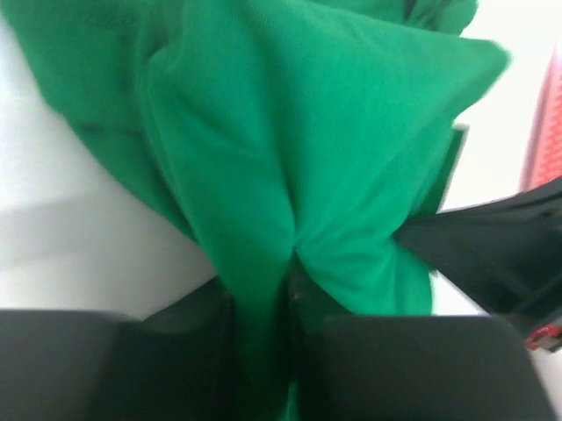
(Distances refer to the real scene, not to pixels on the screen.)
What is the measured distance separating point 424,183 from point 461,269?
0.055 meters

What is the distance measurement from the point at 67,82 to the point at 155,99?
24 millimetres

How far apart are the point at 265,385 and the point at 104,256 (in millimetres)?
67

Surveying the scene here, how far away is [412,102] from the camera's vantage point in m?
0.142

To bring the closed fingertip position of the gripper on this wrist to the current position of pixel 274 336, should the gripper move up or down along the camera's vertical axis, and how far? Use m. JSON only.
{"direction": "down", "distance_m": 0.022}

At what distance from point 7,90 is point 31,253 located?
4.4 cm

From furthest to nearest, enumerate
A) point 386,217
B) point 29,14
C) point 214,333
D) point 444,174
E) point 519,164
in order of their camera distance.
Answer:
point 519,164 > point 444,174 > point 386,217 > point 29,14 > point 214,333

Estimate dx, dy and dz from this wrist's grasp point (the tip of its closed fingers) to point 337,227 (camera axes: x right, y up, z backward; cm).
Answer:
(3.1, 1.0, -0.4)

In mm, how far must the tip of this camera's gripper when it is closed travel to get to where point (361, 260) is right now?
51

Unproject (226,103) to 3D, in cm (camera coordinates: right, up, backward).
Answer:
(-1.6, 3.2, -10.0)

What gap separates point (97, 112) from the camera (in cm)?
9.9

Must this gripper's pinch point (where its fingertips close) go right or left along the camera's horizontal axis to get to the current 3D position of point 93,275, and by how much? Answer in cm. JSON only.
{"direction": "left", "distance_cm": 5.4}

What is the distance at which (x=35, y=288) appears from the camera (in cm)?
10.1

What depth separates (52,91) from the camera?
92 mm

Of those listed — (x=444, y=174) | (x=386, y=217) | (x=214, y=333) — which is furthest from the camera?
(x=444, y=174)

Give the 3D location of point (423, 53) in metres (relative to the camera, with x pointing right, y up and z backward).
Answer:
(0.060, 0.068, -0.144)

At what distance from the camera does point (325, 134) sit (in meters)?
0.120

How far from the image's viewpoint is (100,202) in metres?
0.106

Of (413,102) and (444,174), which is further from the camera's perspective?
(444,174)

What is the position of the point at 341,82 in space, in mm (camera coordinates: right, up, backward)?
(20, 44, -116)

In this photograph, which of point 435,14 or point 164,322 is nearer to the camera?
point 164,322

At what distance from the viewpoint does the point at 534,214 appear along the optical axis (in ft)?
0.558

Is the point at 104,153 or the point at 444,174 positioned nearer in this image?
the point at 104,153

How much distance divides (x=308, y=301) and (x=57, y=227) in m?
0.076

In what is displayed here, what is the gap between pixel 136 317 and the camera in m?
0.124

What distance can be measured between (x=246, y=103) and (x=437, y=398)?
9.2 cm

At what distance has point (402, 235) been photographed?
0.673 ft
